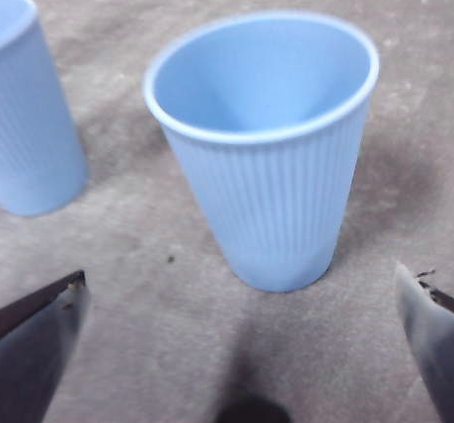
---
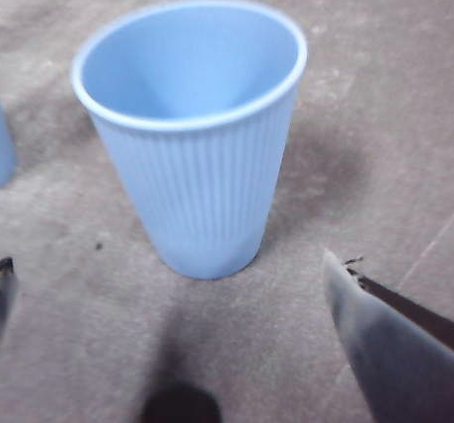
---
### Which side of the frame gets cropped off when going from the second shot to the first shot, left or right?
Right.

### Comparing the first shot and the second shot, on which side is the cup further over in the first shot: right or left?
Right.

